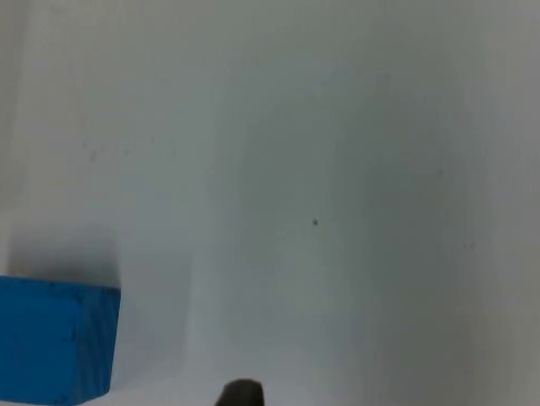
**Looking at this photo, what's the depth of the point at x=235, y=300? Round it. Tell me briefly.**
Maybe 31 centimeters.

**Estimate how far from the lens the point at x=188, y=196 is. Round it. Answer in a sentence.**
I'd say 32 centimeters.

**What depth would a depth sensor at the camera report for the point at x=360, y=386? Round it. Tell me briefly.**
Estimated at 30 centimeters.

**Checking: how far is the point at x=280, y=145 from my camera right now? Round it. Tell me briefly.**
Roughly 32 centimeters from the viewpoint.

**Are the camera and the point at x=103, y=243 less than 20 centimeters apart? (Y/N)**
N

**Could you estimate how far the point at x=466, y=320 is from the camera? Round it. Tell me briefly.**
Somewhere near 30 centimeters.

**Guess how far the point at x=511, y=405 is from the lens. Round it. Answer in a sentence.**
Its depth is about 29 centimeters.

